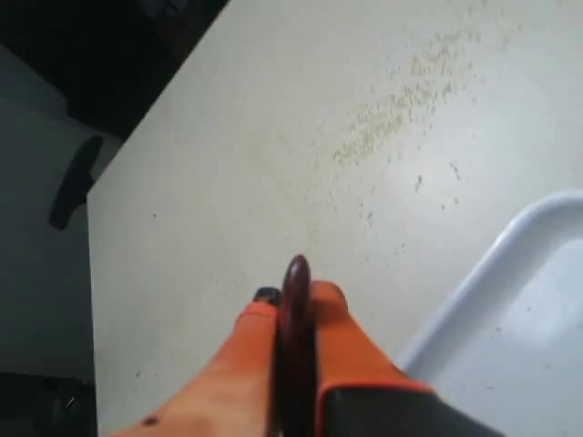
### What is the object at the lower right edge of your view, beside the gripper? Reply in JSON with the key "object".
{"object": "white tray"}

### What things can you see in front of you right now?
I can see a pale tabletop with small specks scattered on it, part of a white tray, my orange gripper fingers and a dark brown object between them.

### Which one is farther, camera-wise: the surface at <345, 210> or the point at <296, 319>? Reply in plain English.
Between the surface at <345, 210> and the point at <296, 319>, the more distant from the lens is the surface at <345, 210>.

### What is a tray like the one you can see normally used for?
Holding or carrying things

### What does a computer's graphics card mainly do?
Renders images for the display

